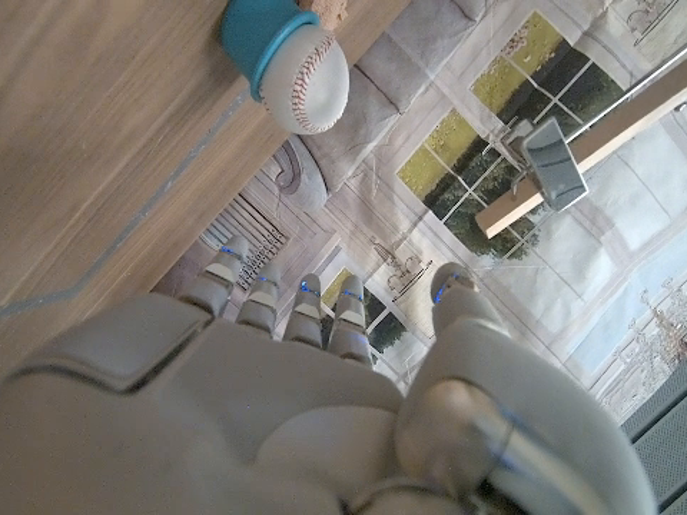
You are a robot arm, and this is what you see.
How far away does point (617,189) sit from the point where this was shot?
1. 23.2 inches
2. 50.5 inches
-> 1
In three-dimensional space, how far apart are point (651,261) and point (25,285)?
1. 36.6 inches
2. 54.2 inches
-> 1
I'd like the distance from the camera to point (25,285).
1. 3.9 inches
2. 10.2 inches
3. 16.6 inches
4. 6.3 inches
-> 2
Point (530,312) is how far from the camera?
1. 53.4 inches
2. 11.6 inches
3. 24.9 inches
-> 3
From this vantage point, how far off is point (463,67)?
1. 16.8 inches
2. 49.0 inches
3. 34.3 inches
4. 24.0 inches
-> 4
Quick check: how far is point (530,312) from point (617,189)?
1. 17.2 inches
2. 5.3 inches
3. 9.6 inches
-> 3
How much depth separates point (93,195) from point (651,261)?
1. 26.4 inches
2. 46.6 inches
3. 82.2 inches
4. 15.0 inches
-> 4
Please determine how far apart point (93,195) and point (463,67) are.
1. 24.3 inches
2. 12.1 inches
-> 1
